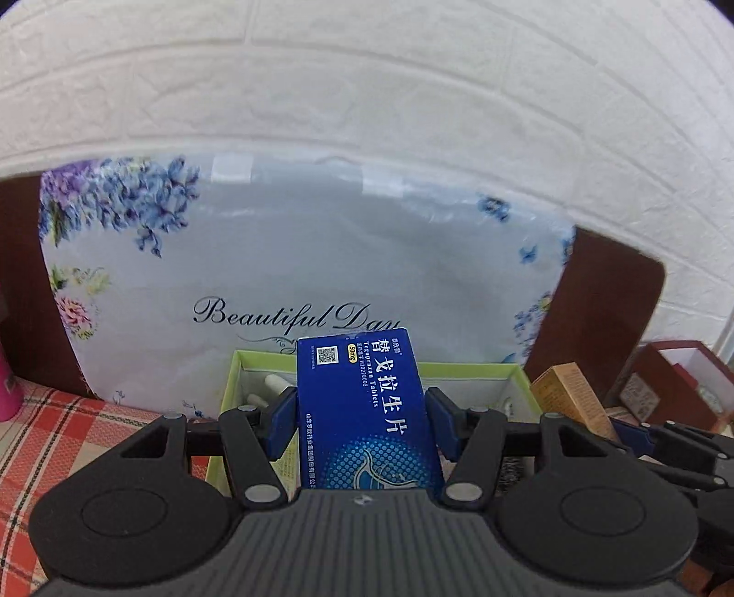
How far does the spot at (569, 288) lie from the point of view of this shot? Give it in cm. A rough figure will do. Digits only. 29
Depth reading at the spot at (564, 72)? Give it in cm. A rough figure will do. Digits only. 20
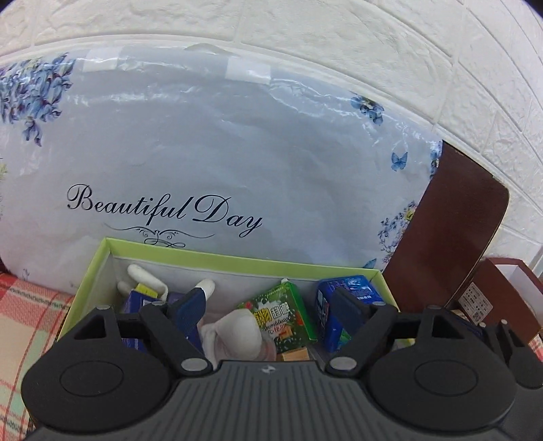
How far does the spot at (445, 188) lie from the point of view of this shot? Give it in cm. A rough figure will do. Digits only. 21
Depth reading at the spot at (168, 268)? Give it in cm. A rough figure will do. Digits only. 22
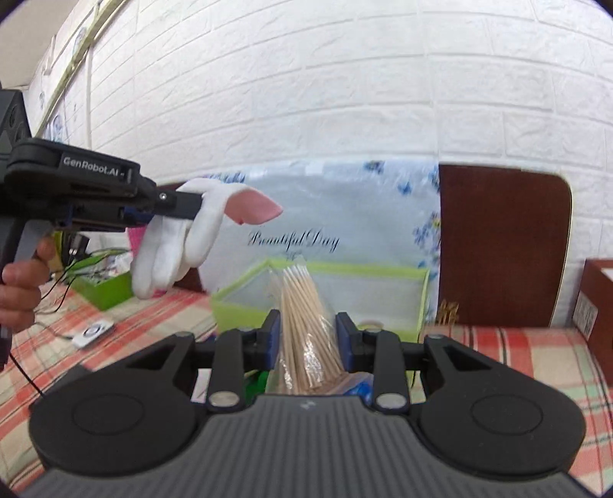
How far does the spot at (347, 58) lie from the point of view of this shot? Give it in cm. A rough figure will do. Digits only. 36
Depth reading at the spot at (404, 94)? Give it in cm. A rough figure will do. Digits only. 35
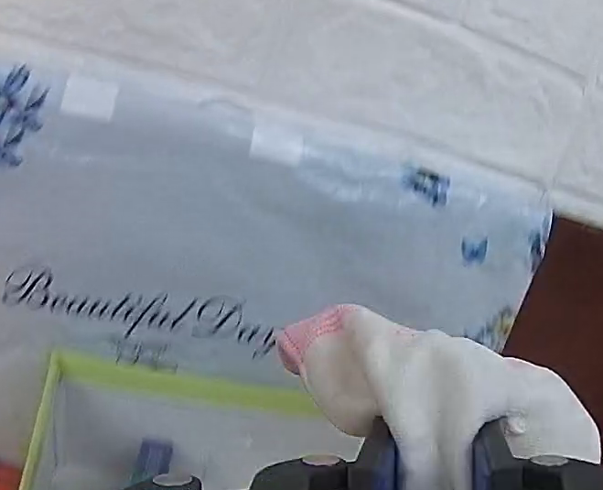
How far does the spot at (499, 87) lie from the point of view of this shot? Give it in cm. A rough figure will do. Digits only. 40
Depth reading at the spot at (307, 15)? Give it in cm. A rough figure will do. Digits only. 37
